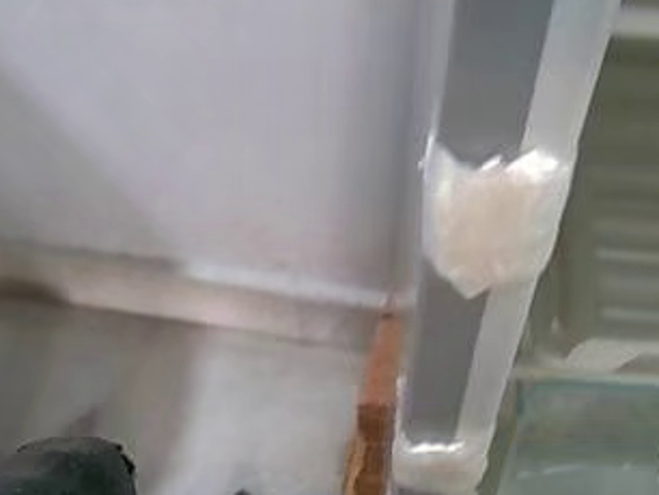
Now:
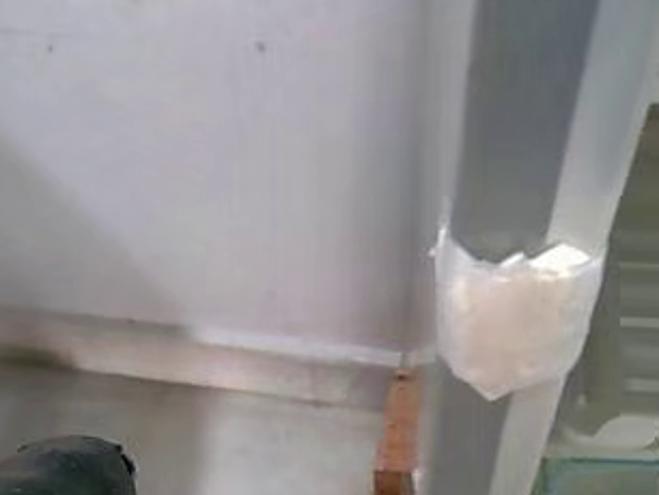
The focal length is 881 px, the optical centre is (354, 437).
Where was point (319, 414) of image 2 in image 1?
[306, 352]
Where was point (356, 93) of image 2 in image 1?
[352, 30]
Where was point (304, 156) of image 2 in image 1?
[299, 92]
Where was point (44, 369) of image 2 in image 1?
[36, 301]
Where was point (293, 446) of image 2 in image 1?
[280, 383]
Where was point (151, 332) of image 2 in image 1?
[143, 266]
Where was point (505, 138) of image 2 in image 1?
[487, 50]
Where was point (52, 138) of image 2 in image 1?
[48, 66]
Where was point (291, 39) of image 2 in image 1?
out of view
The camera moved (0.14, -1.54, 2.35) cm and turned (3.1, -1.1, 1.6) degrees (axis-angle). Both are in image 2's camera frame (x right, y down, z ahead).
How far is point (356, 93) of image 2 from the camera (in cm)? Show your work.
In image 1: (352, 30)
Lens distortion: small
Corrected for the turn = (352, 30) rotated by (-3.1, 1.1, -1.6) degrees = (358, 86)
Shift in y = 86 − 93 = -7 px, too small to triangulate
Depth ≈ 65.0 cm
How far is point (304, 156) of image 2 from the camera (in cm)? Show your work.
In image 1: (299, 92)
Lens distortion: small
Corrected for the turn = (299, 92) rotated by (-3.1, 1.1, -1.6) degrees = (308, 148)
Shift in y = 148 − 156 = -8 px, too small to triangulate
Depth ≈ 70.9 cm
